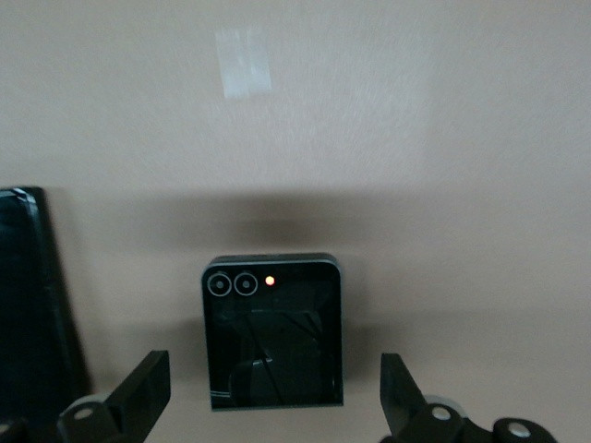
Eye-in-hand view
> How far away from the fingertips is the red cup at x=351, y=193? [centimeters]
can't see any red cup
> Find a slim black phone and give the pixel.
x=32, y=305
